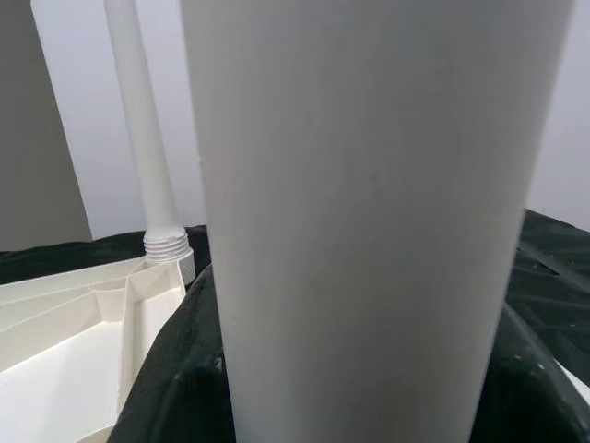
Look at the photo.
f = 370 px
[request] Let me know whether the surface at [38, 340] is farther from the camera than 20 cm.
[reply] Yes
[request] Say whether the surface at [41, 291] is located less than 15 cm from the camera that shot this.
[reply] No
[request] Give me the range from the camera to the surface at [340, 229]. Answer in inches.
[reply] 1.9
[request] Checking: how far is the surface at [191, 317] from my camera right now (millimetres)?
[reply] 66
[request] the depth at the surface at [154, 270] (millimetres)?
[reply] 375
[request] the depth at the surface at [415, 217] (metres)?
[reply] 0.049
